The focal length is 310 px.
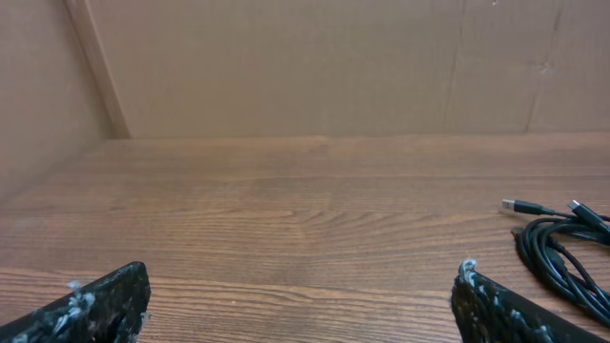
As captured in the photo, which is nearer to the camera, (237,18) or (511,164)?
(511,164)

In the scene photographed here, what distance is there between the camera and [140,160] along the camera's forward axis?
0.59 meters

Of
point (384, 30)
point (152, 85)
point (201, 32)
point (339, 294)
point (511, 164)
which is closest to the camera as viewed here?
point (339, 294)

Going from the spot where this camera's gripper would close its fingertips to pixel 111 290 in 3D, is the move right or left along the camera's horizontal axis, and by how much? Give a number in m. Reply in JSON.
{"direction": "left", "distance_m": 0.048}

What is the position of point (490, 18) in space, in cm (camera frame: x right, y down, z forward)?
(29.7, -24.7, 49.3)

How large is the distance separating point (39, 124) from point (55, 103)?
0.05 m

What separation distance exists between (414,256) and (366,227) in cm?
6.6

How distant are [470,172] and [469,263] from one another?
0.19m

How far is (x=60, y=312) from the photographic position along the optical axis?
0.205 ft

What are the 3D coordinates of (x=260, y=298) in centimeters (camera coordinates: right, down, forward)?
(-4.3, 12.1, 29.4)

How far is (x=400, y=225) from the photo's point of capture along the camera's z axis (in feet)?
1.22

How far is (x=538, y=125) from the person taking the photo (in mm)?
563

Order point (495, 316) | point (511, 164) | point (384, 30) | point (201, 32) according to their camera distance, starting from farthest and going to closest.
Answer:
1. point (201, 32)
2. point (384, 30)
3. point (511, 164)
4. point (495, 316)

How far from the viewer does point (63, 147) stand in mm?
607

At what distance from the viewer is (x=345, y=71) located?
563 millimetres

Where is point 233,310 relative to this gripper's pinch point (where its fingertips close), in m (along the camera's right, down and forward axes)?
(-0.066, 0.095, 0.191)

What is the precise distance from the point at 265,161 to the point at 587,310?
441mm

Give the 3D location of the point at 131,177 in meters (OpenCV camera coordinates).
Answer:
(-0.302, 0.010, 0.531)

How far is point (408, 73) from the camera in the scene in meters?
0.55

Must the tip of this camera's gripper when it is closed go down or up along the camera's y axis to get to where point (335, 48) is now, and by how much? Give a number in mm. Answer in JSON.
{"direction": "up", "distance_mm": 252}

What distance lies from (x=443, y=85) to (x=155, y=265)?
531 mm

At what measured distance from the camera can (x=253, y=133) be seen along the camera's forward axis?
0.65 meters

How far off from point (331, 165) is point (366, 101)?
159 millimetres

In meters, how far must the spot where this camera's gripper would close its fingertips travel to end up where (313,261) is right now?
0.24

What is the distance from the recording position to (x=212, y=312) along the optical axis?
0.938 feet

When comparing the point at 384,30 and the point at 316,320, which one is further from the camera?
the point at 384,30

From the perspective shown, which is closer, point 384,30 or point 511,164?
point 511,164
